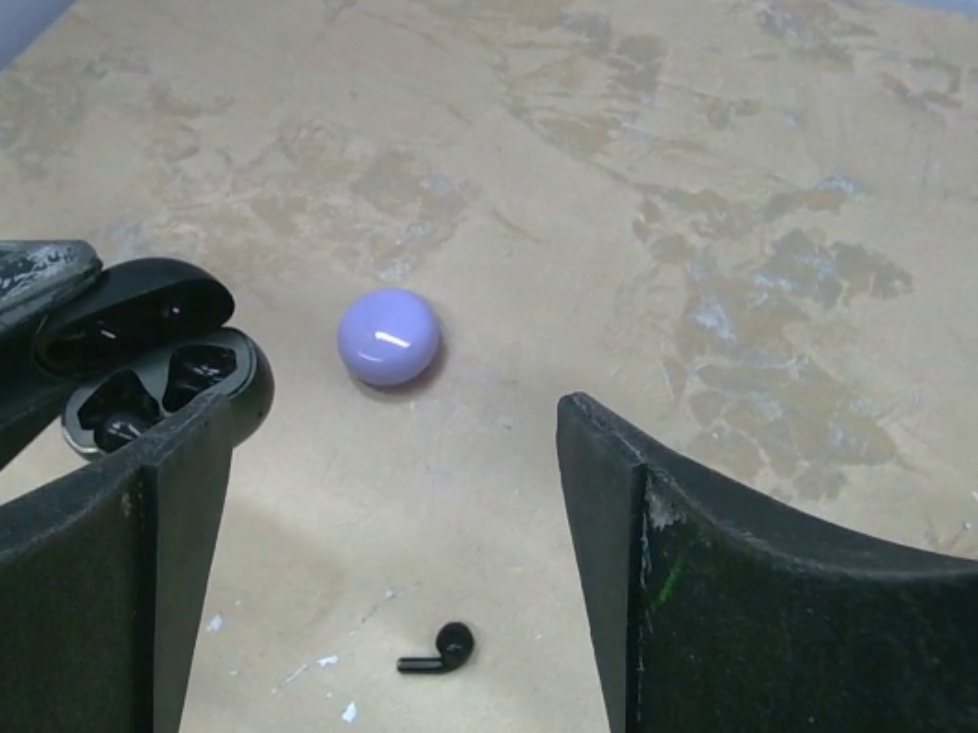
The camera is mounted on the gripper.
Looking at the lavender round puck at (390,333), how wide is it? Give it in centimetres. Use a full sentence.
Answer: A grasp on the lavender round puck at (390,333) requires a jaw opening of about 4.9 cm.
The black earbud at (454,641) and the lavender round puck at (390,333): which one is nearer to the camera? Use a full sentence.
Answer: Of the black earbud at (454,641) and the lavender round puck at (390,333), the lower depth value goes to the black earbud.
